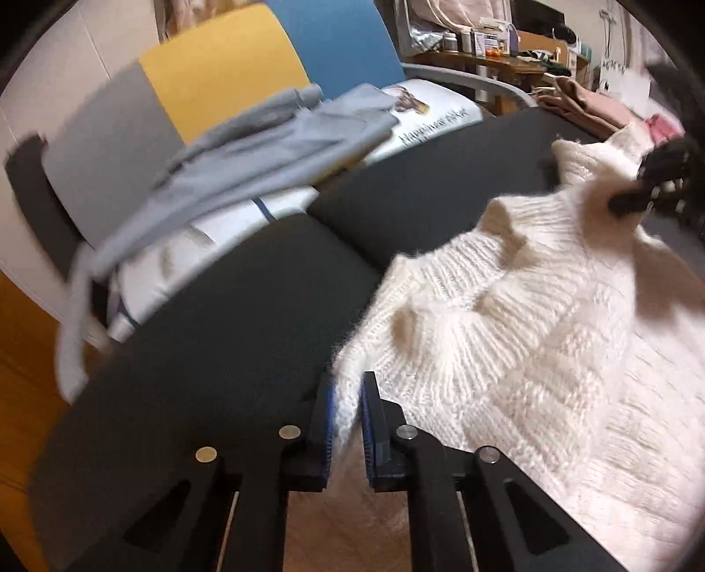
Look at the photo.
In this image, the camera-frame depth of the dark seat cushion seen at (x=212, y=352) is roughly 17.7cm.
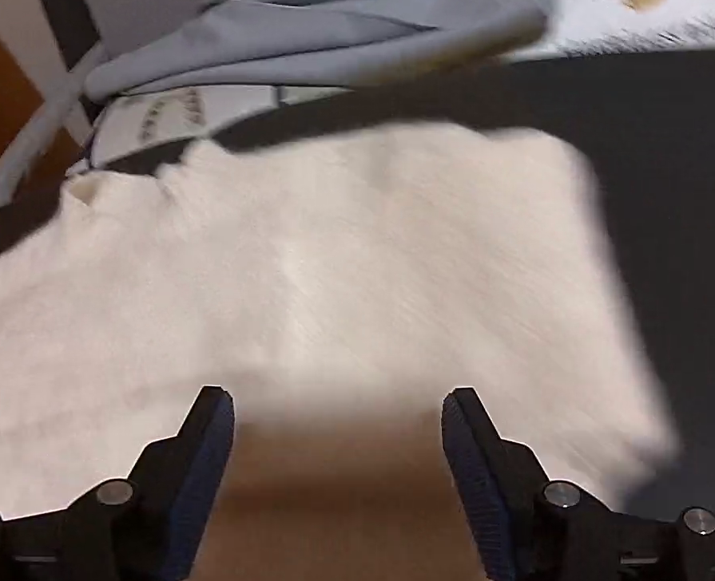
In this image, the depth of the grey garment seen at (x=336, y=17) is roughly 56.2cm.
